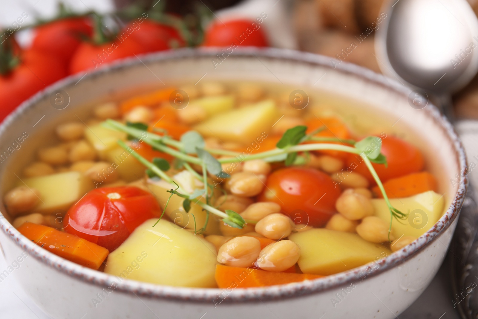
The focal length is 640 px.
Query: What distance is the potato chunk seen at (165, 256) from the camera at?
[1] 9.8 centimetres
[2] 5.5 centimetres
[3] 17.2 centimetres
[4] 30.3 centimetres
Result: [3]
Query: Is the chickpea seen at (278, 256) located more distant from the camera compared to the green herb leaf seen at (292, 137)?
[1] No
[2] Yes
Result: [1]
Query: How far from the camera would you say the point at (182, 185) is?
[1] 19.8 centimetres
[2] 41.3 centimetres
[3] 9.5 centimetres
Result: [1]
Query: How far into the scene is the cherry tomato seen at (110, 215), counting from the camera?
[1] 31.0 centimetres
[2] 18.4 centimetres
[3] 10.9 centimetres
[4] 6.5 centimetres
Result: [2]
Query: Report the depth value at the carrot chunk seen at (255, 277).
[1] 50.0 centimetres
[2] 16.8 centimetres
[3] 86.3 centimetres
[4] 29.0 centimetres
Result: [2]
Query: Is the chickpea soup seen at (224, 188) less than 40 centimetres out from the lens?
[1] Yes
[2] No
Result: [1]
